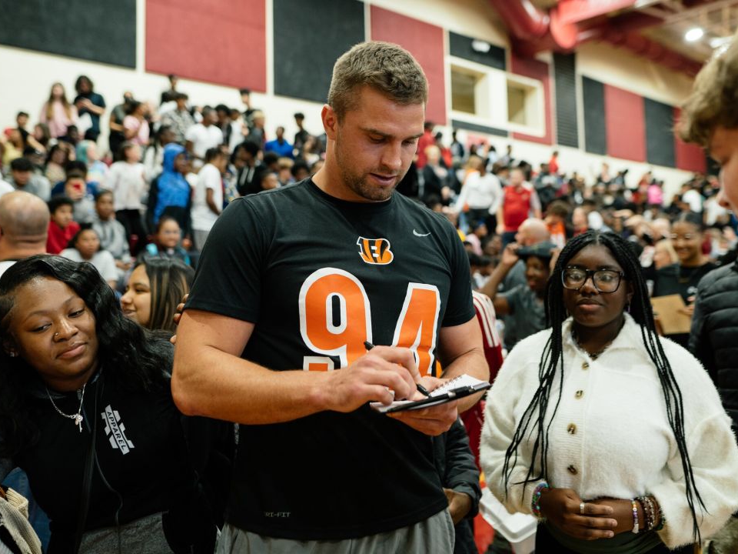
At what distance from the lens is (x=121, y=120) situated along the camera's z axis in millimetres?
9140

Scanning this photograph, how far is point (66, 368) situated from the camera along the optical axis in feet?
5.85

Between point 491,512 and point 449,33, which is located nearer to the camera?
point 491,512

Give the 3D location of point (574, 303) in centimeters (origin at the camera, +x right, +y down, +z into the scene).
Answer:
(61, 8, 203)

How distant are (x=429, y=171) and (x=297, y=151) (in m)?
1.85

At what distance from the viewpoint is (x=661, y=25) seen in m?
16.3

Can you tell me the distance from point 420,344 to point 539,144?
15882mm

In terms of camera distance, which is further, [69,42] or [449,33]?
[449,33]

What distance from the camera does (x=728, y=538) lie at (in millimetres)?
2115

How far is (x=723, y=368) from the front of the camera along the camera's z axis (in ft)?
8.10

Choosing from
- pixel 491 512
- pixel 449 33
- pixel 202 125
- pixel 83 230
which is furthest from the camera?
pixel 449 33

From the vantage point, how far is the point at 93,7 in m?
9.92

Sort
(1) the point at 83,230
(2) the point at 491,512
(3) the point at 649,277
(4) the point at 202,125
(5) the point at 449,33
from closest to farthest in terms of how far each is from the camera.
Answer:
(2) the point at 491,512, (3) the point at 649,277, (1) the point at 83,230, (4) the point at 202,125, (5) the point at 449,33

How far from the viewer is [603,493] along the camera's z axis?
6.11ft

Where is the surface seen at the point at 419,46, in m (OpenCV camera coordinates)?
(0.97, -4.44, 13.24)

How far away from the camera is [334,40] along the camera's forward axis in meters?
11.7

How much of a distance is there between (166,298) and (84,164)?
200 inches

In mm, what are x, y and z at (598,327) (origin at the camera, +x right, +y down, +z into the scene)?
(687, 151, 2053)

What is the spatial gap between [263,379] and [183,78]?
1033 cm

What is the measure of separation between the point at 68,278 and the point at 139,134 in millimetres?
7783

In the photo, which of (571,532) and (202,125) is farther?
(202,125)

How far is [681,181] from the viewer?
68.2 feet

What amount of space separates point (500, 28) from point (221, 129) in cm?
851
